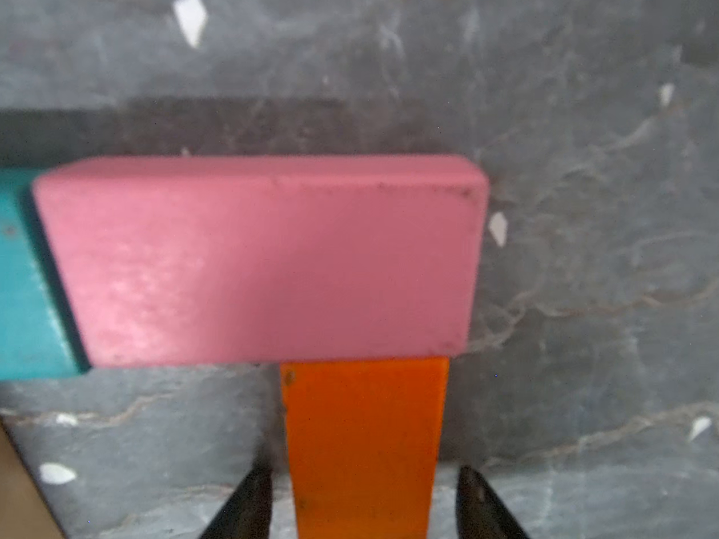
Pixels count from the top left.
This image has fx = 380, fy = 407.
- From the camera, how far is the pink block located at <262, 262> (millimetres)?
- Around 56 mm.
- Give me the depth of point <230, 123>. Give it in millimetres.
- Around 62 mm.
- From the viewpoint of this shot, is point <576, 355> under 200 mm away? (yes/no)
- Yes.
- Straight-line distance, point <515, 413> to the pink block located at <262, 262> (millimetres)?
- Around 70 mm.
